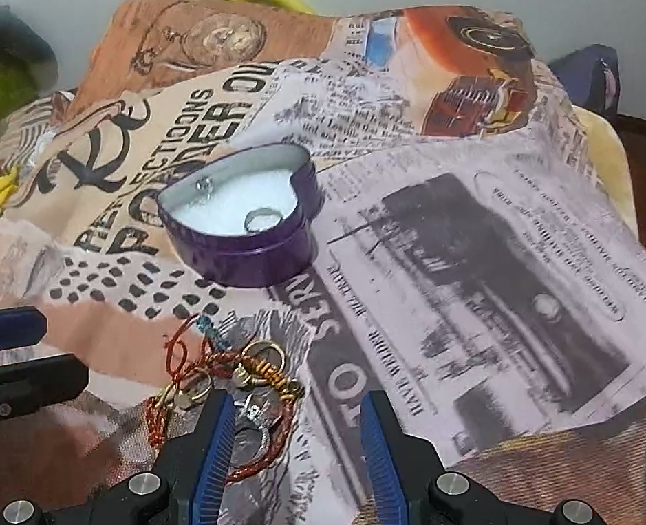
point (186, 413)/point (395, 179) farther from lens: point (395, 179)
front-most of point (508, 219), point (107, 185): point (508, 219)
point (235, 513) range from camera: 13 centimeters
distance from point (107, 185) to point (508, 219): 30 centimeters
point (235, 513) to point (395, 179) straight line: 22 centimeters
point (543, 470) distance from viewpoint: 13 centimeters
